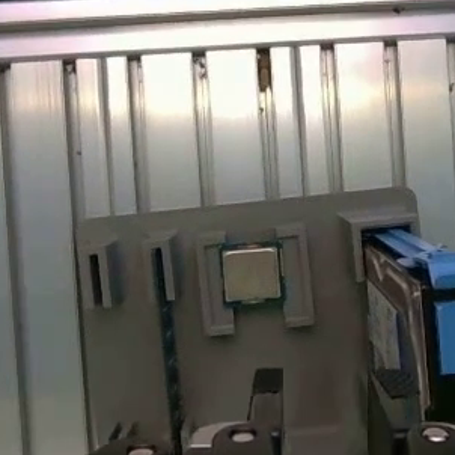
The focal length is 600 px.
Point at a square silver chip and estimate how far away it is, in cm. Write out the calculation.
Location: (250, 268)
Endpoints: (249, 246), (253, 301)
Apparent size = √((253 - 249)² + (301 - 246)²) = 55 px
Physical size ≈ 3.3 cm
Distance from the camera = focal length × physical size / apparent size = 600 × 3.3 / 55 = 36.0 cm
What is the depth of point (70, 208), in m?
0.366
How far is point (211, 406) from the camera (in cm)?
36.1
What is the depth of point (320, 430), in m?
0.363
